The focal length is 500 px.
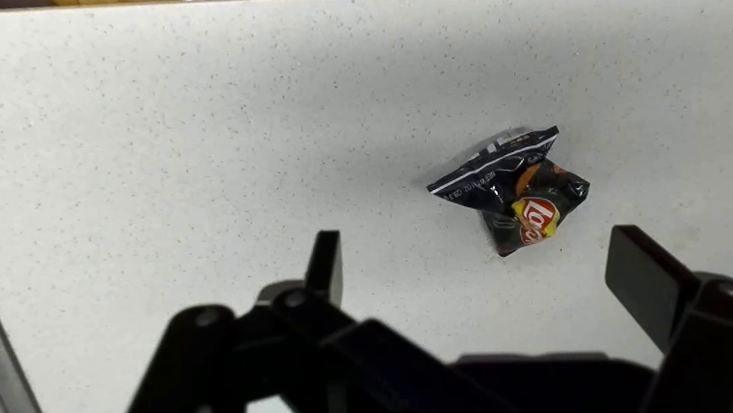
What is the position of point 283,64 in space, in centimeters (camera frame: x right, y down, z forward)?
(-7.4, -12.6, 43.8)

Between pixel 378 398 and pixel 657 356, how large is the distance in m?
0.742

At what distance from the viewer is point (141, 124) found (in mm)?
444

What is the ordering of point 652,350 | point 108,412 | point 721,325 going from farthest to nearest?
point 652,350 → point 108,412 → point 721,325

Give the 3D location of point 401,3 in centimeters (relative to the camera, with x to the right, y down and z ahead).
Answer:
(3.1, -17.8, 42.8)

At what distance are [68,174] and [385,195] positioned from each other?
0.294 m

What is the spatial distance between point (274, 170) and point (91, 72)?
17.3 cm

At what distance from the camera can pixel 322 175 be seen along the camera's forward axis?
1.608 ft

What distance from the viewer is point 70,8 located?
1.304ft

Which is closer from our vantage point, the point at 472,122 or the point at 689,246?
the point at 472,122

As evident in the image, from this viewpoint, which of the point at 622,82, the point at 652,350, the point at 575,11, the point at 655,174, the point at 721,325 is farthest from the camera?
the point at 652,350

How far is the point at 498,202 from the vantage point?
450mm

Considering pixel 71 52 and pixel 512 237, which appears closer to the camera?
pixel 71 52

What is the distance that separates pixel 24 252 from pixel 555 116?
535mm

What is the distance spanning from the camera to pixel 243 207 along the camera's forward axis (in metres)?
0.494

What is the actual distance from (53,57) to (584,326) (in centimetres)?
64.5

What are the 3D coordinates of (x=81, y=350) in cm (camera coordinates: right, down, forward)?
(-30.3, 15.3, 54.3)

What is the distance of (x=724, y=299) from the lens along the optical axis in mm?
105

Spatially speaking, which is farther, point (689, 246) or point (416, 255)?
point (689, 246)

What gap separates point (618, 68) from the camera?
48.3cm

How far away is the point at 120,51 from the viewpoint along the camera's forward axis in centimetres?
41.6

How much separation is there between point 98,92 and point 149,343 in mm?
275

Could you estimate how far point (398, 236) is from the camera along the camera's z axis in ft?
1.753
